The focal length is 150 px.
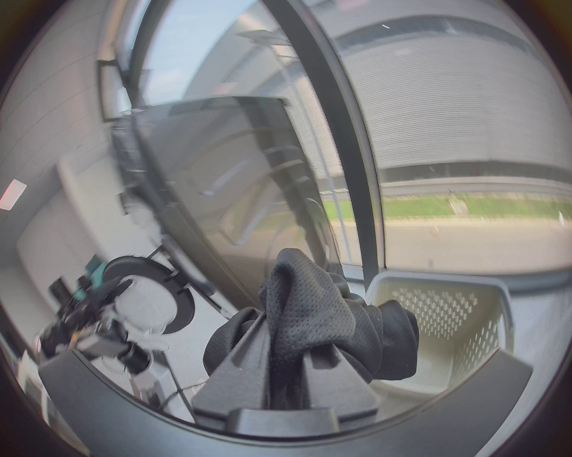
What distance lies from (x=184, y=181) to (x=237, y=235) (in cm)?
10.3

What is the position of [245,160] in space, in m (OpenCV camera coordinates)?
(-0.066, -0.111, 0.238)

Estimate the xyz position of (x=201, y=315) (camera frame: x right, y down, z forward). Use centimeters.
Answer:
(-39.7, 41.4, 62.2)

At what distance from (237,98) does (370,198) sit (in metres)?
0.405

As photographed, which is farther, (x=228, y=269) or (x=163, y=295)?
(x=163, y=295)

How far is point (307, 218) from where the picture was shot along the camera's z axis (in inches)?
15.22

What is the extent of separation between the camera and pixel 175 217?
6.07 inches

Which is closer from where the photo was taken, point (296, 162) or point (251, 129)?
point (251, 129)

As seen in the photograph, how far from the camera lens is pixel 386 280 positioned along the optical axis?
1.140ft

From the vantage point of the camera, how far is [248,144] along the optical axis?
0.244 m

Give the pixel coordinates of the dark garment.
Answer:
[309,297]

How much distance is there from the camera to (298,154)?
37.3 centimetres

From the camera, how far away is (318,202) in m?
0.445

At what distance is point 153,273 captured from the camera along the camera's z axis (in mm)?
481

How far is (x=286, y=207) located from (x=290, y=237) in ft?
0.209

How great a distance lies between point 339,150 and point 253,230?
30.9 cm

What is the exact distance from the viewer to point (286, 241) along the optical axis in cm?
31.4
